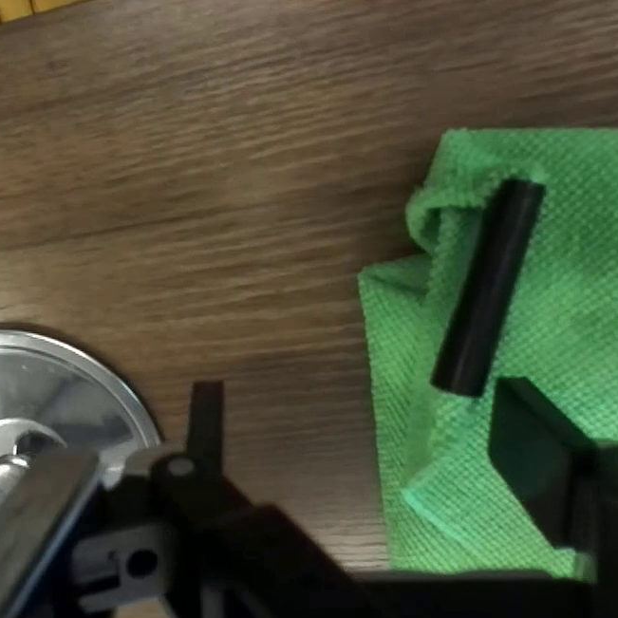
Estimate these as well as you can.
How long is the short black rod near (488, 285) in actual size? 5.4 centimeters or so.
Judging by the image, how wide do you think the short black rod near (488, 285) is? Roughly 1.2 centimeters.
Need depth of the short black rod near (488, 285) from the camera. It's about 17.0 centimeters away.
